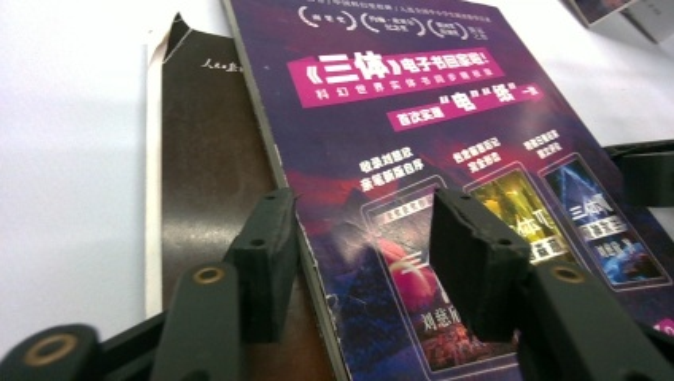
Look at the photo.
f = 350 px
Give an estimate of the distance between the surface at column 291, row 62 and the surface at column 154, row 161.
=> Approximately 6.6 centimeters.
Give an estimate of the distance between the surface at column 647, row 278 and the surface at column 334, row 184.
=> Approximately 14.9 centimeters.
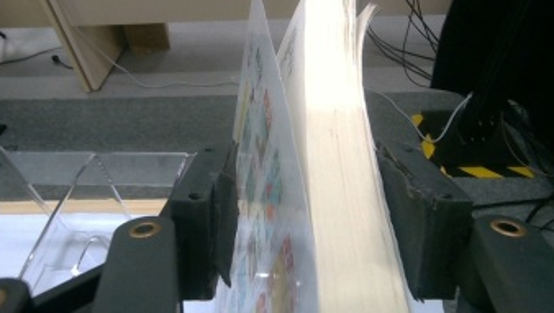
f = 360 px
Give an estimate of the distance between the surface at column 40, row 31 and the surface at column 463, row 41.
=> Approximately 226.7 centimeters.
Give an estimate of the distance between the surface at column 487, row 141 and the surface at column 522, row 94.
=> Approximately 19.8 centimeters.
